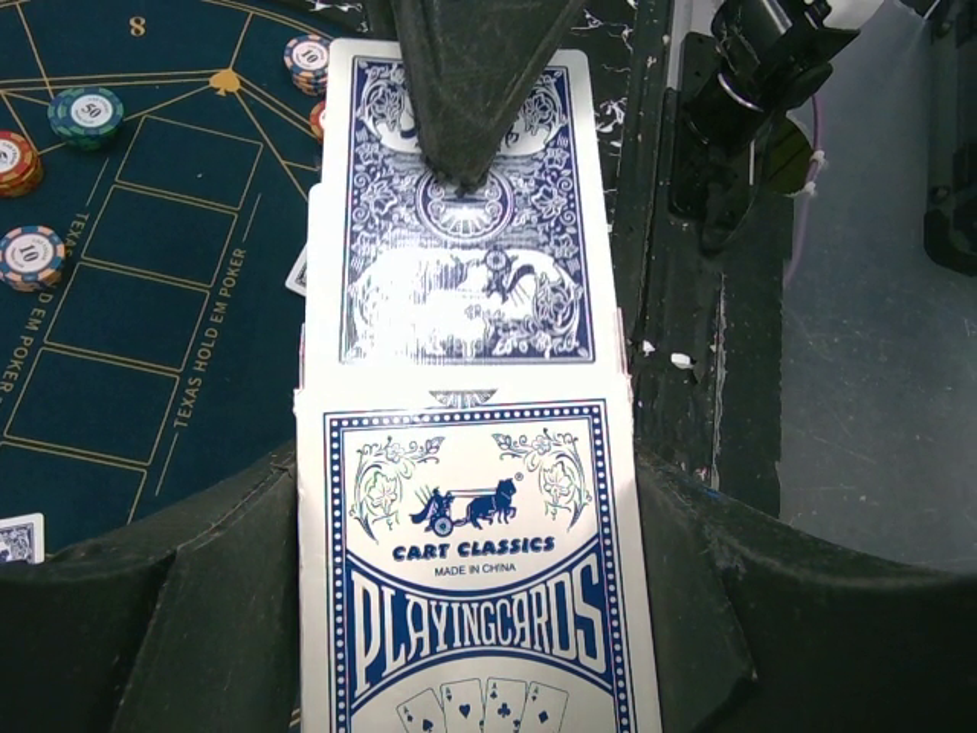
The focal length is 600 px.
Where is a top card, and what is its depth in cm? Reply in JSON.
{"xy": [432, 274], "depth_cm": 12.6}
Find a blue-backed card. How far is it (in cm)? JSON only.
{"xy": [28, 527], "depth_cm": 35.4}
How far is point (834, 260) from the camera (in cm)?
52.4
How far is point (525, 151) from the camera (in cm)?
13.6
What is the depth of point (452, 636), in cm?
10.6
